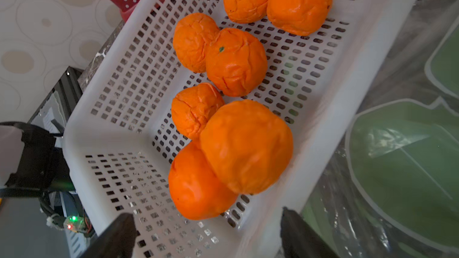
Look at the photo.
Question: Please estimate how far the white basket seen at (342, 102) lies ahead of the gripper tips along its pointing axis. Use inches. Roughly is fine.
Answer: 2

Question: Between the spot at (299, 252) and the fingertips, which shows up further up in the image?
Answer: the fingertips

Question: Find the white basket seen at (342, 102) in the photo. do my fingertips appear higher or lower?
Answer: lower

